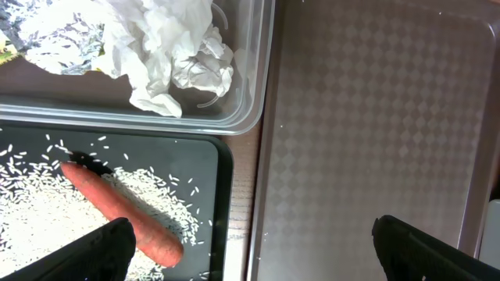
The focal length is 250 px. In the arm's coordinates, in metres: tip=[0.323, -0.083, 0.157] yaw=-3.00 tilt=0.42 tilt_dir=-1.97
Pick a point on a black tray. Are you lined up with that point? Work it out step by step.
Black tray: at (215, 172)
Where the gripper would land: (214, 158)
Error right in the picture ≈ 0.000 m
Error up in the picture ≈ -0.013 m
Picture right, in the arm's axes = (cos(yaw), sin(yaw)) = (cos(-3.00), sin(-3.00)) = (-0.990, -0.141)
Picture up, in the arm's axes = (-sin(yaw), cos(yaw)) = (0.141, -0.990)
Move = error right · picture right + error up · picture up = 0.000 · (-0.990, -0.141) + (-0.013) · (0.141, -0.990) = (-0.002, 0.013) m
Target = tip + move = (0.323, -0.083) + (-0.002, 0.013) = (0.321, -0.070) m
Length of the move = √((-0.002)² + 0.013²) = 0.013 m
Lined up (within 0.02 m)? 0.013 < 0.02, so yes
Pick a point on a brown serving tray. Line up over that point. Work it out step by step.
Brown serving tray: at (375, 117)
Where the gripper would land: (214, 158)
Error right in the picture ≈ 0.180 m
Error up in the picture ≈ 0.042 m
Picture right, in the arm's axes = (cos(yaw), sin(yaw)) = (cos(-3.00), sin(-3.00)) = (-0.990, -0.141)
Picture up, in the arm's axes = (-sin(yaw), cos(yaw)) = (0.141, -0.990)
Move = error right · picture right + error up · picture up = 0.180 · (-0.990, -0.141) + 0.042 · (0.141, -0.990) = (-0.172, -0.067) m
Target = tip + move = (0.323, -0.083) + (-0.172, -0.067) = (0.151, -0.150) m
Length of the move = √((-0.172)² + (-0.067)²) = 0.185 m
Lined up before the move (within 0.02 m)? 0.185 ≥ 0.02, so no
